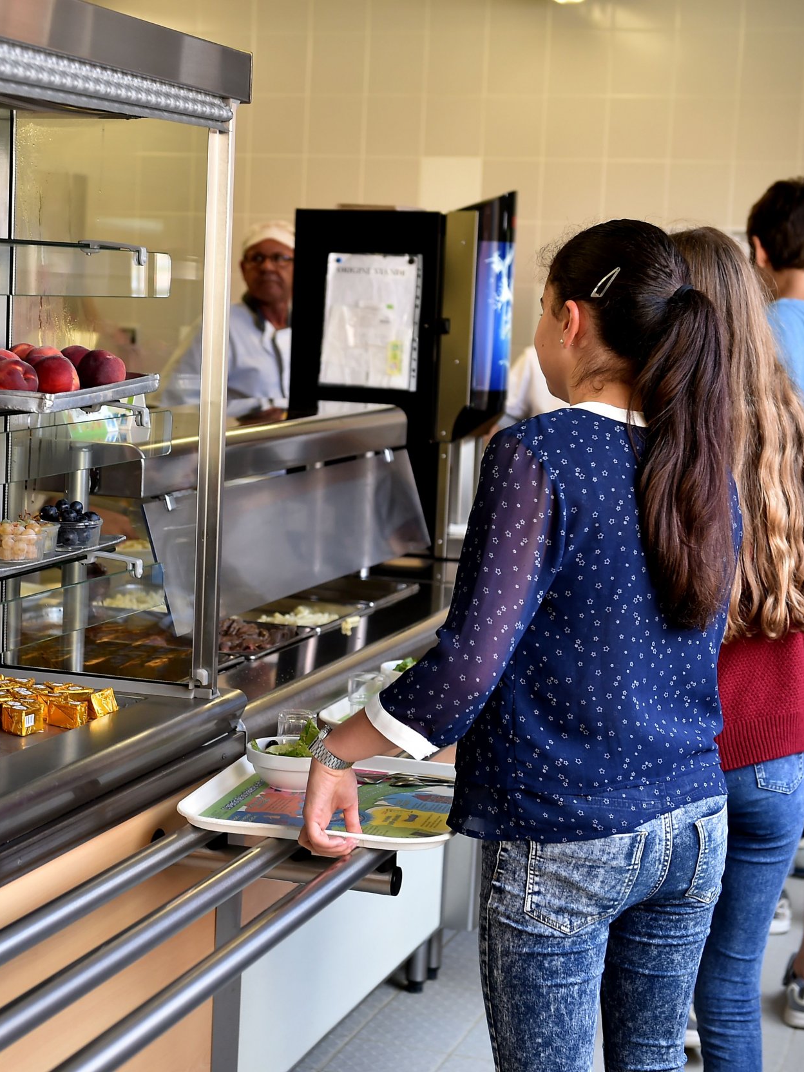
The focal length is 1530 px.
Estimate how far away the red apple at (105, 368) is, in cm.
234.0
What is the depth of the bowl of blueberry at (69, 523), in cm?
238.7
